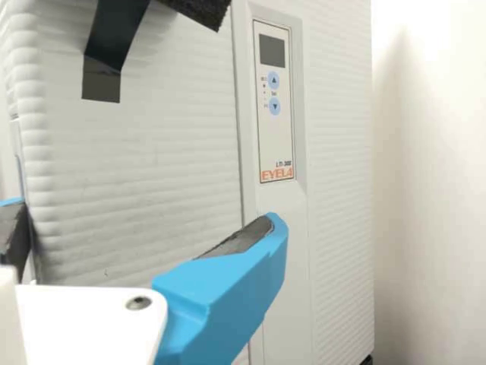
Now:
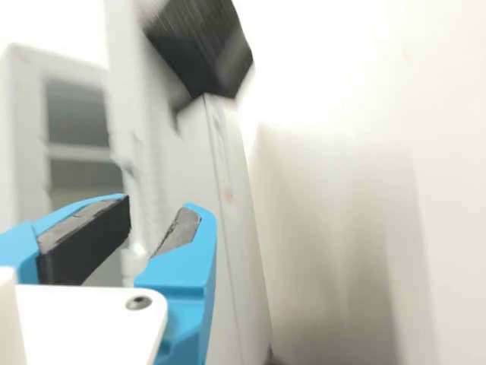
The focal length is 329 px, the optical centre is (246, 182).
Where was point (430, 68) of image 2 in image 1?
out of view
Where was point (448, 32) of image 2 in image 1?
out of view
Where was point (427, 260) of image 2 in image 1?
out of view
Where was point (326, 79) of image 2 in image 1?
out of view
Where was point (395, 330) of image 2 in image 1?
out of view
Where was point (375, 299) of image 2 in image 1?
out of view
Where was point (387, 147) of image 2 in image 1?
out of view
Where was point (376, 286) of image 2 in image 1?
out of view
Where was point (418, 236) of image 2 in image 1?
out of view
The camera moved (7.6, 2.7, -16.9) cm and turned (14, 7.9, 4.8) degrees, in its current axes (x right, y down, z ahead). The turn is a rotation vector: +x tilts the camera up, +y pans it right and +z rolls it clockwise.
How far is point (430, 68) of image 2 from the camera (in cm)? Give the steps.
In image 1: out of view, so can't triangulate
Estimated depth ~ 32.9 cm
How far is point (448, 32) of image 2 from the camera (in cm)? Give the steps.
In image 1: out of view, so can't triangulate
Estimated depth ~ 31.6 cm
